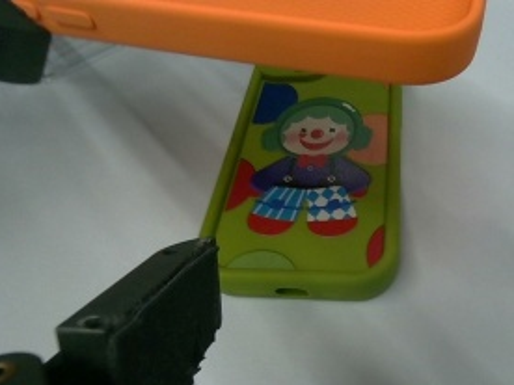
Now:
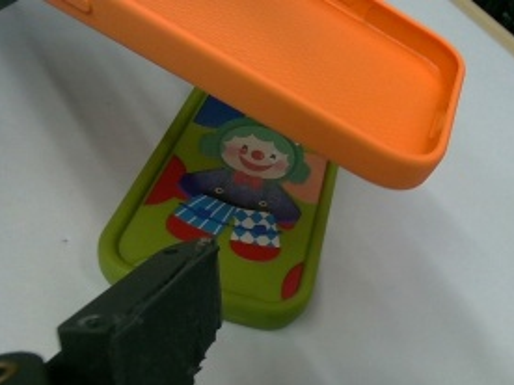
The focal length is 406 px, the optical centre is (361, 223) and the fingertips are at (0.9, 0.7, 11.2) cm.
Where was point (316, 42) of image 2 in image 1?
out of view
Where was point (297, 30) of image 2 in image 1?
out of view
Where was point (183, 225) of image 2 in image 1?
[262, 220]
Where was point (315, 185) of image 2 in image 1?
[380, 144]
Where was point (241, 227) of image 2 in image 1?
[315, 207]
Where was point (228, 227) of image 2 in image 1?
[302, 211]
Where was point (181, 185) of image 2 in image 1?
[253, 183]
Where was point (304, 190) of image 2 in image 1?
[370, 153]
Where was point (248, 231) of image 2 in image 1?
[322, 209]
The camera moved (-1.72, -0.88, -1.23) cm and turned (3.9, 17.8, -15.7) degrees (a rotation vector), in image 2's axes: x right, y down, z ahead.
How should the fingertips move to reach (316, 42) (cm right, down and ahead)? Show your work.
In image 1: out of view, so can't triangulate
Depth ≈ 12.6 cm
Right of the camera = (x - centre x) × depth / focal length = (316 - 361) × 12.6 / 406 = -1.4 cm
Down from the camera = (y - centre y) × depth / focal length = (42 - 223) × 12.6 / 406 = -5.6 cm
From the fingertips = (right, down, depth) - fingertips = (-1.4, -5.6, 12.6) - (0.9, 0.7, 11.2) = (-2.3, -6.3, 1.4) cm
Is that point where the fingertips would close? no
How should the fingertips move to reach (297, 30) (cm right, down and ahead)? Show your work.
In image 1: out of view, so can't triangulate
Depth ≈ 12.6 cm
Right of the camera = (x - centre x) × depth / focal length = (297 - 361) × 12.6 / 406 = -2.0 cm
Down from the camera = (y - centre y) × depth / focal length = (30 - 223) × 12.6 / 406 = -6.0 cm
From the fingertips = (right, down, depth) - fingertips = (-2.0, -6.0, 12.6) - (0.9, 0.7, 11.2) = (-2.9, -6.7, 1.4) cm
Is that point where the fingertips would close? no
